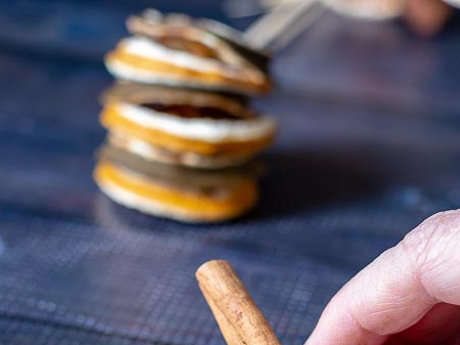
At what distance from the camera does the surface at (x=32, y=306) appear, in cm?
46.2
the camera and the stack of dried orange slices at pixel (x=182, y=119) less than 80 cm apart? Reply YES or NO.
YES
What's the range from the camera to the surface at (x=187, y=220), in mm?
513
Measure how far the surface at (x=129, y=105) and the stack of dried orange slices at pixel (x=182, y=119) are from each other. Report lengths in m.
0.020
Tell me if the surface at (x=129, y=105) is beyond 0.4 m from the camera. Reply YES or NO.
YES
